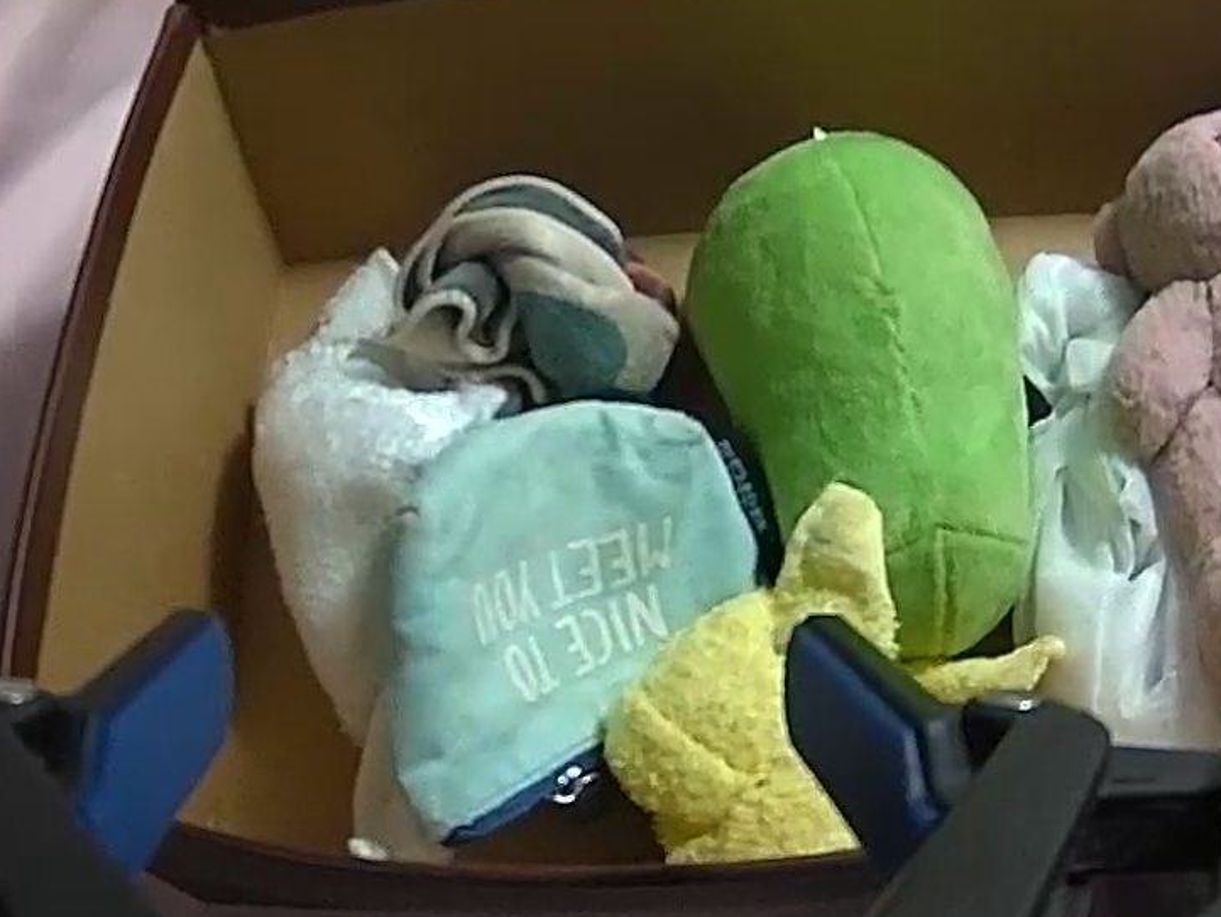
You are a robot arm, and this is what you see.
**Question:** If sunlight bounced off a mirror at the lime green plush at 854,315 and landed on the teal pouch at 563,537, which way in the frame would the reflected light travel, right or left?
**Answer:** left

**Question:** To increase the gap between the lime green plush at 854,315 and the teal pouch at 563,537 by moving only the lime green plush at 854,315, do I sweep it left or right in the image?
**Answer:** right

